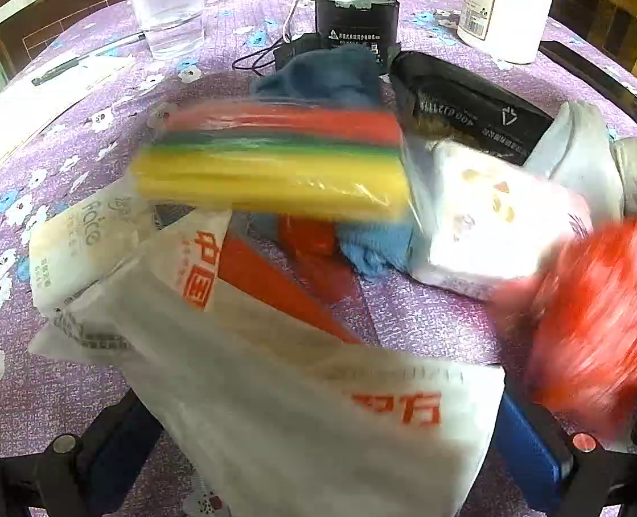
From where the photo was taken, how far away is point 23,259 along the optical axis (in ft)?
0.437

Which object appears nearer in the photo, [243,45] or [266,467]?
[266,467]

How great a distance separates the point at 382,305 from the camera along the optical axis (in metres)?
0.117

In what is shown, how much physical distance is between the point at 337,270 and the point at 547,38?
16.52 inches

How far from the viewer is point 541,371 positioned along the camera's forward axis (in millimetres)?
89

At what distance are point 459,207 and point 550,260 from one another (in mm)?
36

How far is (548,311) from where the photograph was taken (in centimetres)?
9.3

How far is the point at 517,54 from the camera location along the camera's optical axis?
0.237m

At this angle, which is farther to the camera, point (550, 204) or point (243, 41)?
point (243, 41)

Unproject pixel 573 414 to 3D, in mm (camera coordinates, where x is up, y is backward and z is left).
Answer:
(-49, -82, -81)

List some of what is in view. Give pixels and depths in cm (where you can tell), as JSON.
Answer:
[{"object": "blue knit", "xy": [376, 246], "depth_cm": 11.2}, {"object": "tissue pack", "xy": [496, 218], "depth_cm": 10.2}, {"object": "purple flowered tablecloth", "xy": [29, 394]}]

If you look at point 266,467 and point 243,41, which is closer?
point 266,467

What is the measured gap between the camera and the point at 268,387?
8.0 cm

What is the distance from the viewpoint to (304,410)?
3.06 inches

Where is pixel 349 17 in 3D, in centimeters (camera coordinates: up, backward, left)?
(14.8, -17.8, -1.8)

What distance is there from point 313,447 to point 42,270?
0.394ft

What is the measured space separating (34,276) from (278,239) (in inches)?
4.03

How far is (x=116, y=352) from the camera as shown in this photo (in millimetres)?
83
